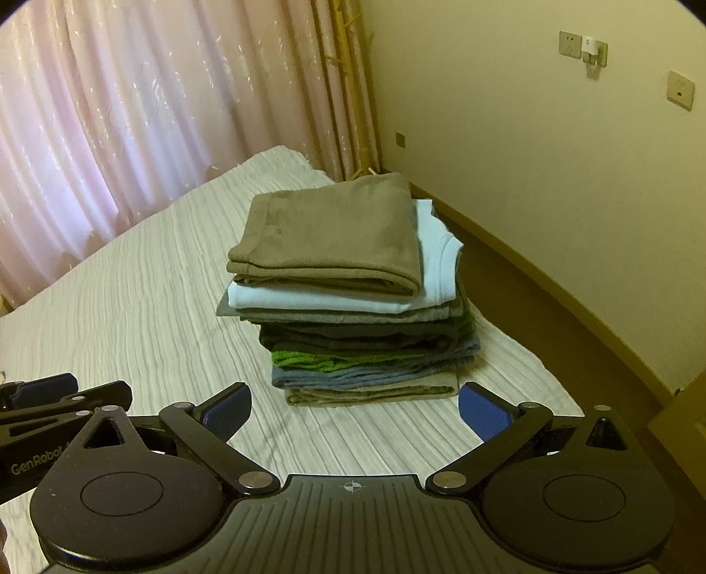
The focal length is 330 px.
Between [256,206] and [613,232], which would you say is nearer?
[256,206]

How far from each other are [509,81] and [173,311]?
4.314 ft

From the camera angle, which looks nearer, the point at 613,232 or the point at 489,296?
the point at 613,232

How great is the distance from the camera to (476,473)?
0.197 feet

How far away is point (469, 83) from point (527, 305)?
98.0 cm

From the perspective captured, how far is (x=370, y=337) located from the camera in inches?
16.21

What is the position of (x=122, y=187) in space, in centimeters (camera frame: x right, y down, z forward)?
(-108.7, -56.2, 117.4)

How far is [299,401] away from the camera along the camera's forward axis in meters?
0.522

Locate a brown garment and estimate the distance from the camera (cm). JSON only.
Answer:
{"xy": [331, 230], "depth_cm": 37.2}

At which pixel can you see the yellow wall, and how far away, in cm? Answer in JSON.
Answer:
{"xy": [552, 155], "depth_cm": 94.8}

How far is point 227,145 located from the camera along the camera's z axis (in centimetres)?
137.9

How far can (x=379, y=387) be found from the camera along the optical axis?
1.573 ft

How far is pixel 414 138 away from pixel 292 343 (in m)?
1.526

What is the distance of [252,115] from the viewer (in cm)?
135.6

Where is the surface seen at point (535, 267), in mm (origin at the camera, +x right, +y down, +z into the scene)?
(797, -185, 1316)

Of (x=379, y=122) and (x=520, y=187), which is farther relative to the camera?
(x=379, y=122)

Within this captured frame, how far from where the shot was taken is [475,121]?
117.2 cm

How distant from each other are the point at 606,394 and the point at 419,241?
3.800 ft

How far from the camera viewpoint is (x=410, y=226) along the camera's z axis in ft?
1.269
